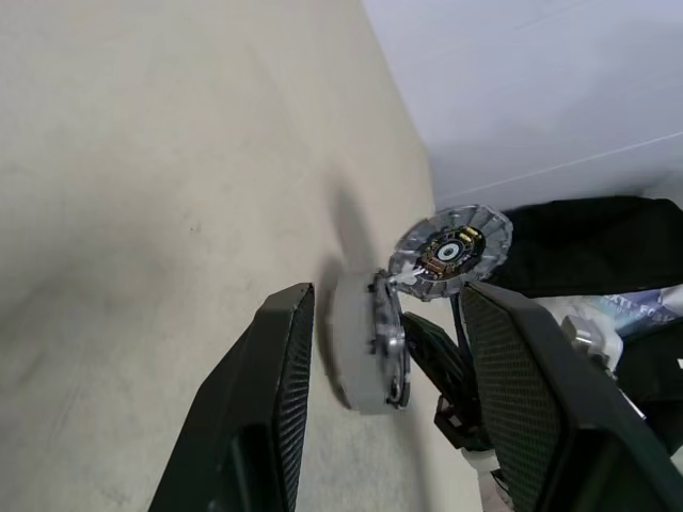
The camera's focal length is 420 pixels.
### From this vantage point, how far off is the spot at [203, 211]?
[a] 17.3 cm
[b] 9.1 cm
[a]

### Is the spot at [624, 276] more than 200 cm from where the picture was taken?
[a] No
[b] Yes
[a]

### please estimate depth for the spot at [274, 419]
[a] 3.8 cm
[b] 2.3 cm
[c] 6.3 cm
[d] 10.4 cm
[c]

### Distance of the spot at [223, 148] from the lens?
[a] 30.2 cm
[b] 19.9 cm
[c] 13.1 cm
[b]

